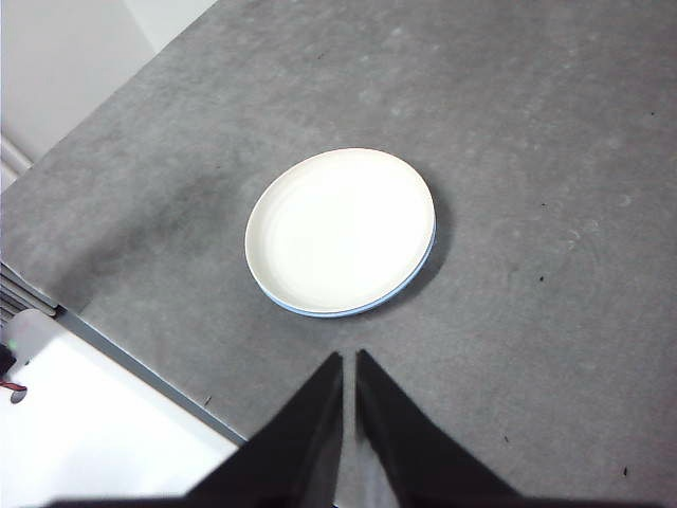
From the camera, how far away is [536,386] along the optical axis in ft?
1.262

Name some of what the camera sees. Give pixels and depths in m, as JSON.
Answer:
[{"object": "thin blue crescent", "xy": [350, 311], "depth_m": 0.440}]

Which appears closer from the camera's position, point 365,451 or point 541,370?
point 365,451

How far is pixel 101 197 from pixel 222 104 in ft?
0.730

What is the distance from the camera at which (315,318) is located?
476 mm

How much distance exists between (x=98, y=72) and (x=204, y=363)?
1.315 meters

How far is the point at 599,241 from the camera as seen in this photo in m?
0.441

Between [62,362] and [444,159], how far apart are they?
481 mm

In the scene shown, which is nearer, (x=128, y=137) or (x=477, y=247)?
(x=477, y=247)

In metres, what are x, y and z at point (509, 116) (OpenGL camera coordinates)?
(0.190, 0.159, -0.560)

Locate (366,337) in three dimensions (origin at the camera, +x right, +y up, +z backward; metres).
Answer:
(0.018, -0.080, -0.448)

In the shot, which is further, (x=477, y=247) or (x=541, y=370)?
(x=477, y=247)

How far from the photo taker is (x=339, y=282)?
0.480 meters

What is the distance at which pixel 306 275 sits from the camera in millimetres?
496

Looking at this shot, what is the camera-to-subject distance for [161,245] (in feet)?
1.941

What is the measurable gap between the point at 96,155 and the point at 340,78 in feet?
1.281

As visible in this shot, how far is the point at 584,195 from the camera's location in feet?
1.553

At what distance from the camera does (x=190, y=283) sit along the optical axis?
54.5cm
